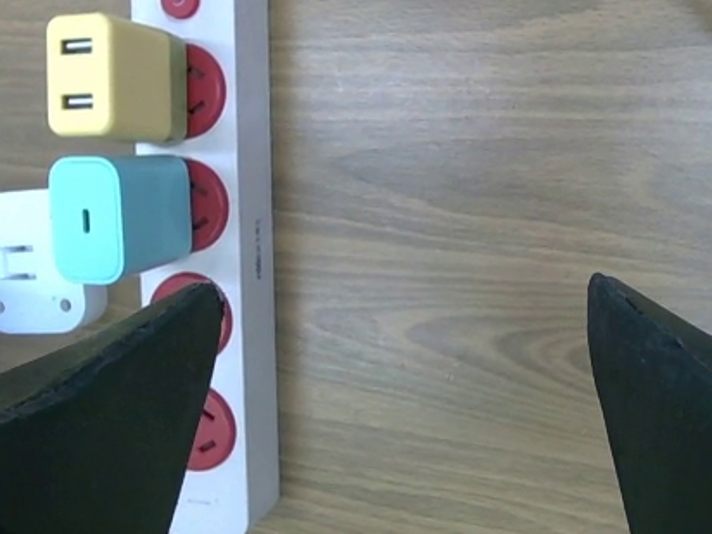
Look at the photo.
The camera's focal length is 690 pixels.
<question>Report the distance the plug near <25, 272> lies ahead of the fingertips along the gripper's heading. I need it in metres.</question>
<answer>0.093 metres</answer>
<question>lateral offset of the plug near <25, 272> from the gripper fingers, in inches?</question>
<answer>6.9 inches left</answer>
